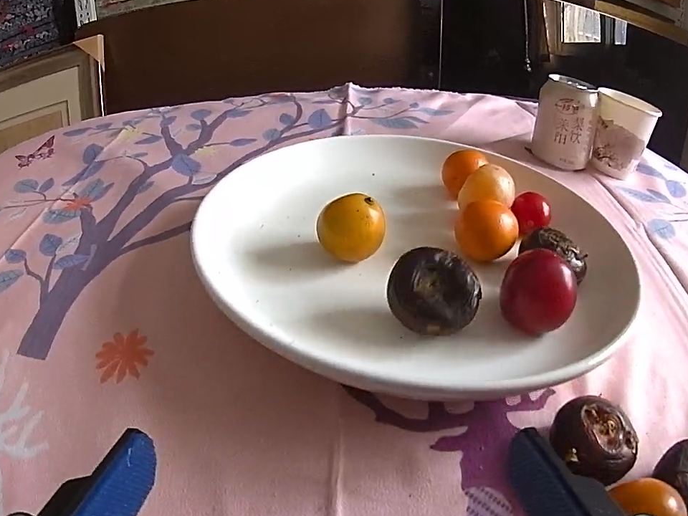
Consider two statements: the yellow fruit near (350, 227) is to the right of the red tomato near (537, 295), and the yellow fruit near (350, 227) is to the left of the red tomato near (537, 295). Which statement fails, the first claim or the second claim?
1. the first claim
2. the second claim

1

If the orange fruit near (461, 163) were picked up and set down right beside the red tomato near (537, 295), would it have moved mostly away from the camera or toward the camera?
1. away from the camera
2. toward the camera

2

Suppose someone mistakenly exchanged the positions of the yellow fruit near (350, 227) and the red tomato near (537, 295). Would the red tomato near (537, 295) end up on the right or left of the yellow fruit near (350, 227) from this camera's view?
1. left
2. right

1

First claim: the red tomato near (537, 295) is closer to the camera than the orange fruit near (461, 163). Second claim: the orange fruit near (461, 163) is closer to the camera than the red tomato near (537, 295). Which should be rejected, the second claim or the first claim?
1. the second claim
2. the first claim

1

